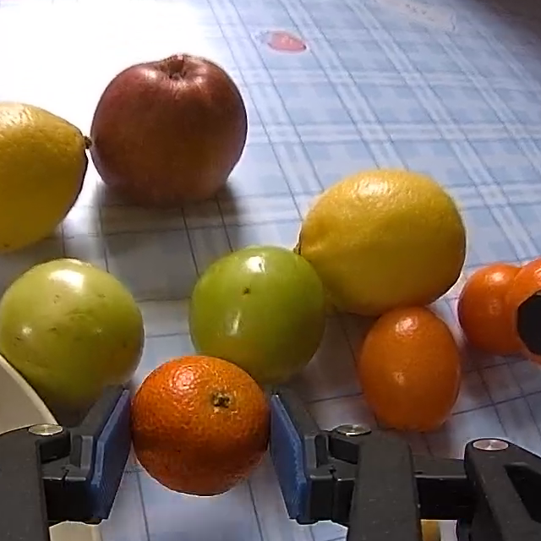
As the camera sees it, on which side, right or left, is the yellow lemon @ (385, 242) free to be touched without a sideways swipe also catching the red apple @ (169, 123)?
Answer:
right
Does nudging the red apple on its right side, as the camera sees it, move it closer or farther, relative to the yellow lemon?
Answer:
farther
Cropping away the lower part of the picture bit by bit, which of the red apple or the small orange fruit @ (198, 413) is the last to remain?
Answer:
the red apple
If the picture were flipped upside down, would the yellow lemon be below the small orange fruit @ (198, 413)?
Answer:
yes
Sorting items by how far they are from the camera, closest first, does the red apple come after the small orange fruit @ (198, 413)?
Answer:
yes
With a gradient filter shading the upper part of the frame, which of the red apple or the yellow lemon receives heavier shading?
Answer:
the red apple
